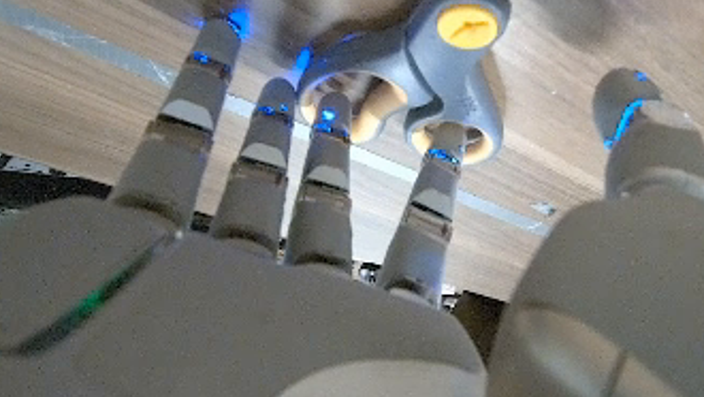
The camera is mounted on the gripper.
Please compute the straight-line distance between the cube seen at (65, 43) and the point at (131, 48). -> I can't spot any cube.
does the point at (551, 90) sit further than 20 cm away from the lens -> No
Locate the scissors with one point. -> (483, 7)
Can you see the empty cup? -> No
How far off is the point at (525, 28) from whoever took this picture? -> Seen from the camera, the point at (525, 28) lies at a depth of 11.6 cm.
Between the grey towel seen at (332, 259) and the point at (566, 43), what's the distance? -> I'd need a view that shows the grey towel, and this one doesn't.
